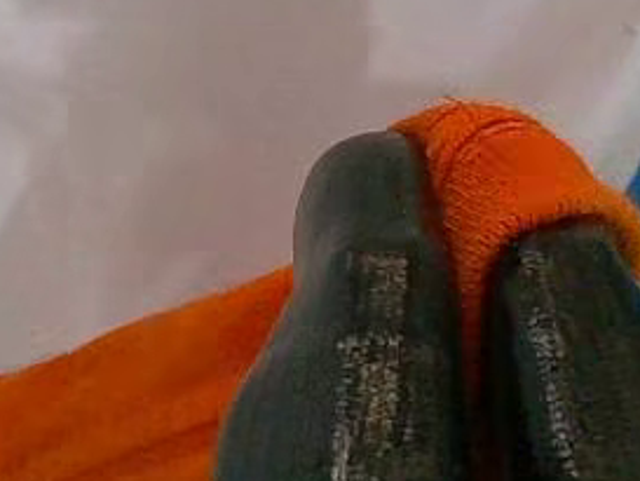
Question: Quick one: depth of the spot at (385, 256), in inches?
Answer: About 2.9 in.

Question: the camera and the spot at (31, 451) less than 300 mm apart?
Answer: Yes

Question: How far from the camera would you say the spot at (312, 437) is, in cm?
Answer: Somewhere near 6.4 cm.

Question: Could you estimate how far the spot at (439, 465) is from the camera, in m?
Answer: It's 0.063 m away.

